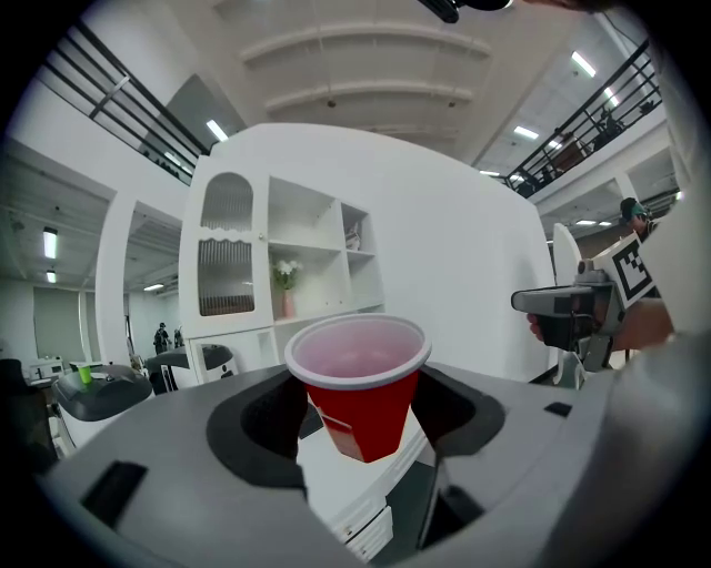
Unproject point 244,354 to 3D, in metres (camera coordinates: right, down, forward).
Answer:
(-1.005, 0.651, 1.275)

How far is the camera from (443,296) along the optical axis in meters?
1.09

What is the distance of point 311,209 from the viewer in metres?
0.95

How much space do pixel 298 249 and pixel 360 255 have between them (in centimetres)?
41.0

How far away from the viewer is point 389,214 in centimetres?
119.4

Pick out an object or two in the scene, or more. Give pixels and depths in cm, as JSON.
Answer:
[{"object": "cup", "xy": [358, 371], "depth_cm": 11.6}]

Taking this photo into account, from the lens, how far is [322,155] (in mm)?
1356

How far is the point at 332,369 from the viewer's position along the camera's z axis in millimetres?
112

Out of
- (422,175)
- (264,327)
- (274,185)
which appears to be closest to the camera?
(264,327)

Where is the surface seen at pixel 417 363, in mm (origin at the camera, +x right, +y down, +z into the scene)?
(28, 38, 71)

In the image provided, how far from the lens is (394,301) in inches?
43.45

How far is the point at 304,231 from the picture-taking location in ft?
3.23

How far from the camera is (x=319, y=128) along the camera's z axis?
148.7 centimetres

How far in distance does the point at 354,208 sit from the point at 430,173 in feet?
2.96

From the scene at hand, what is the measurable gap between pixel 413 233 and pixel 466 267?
47.0 centimetres

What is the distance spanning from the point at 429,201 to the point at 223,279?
4.630 feet

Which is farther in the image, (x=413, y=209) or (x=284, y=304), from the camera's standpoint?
(x=413, y=209)

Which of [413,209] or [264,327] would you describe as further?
[413,209]
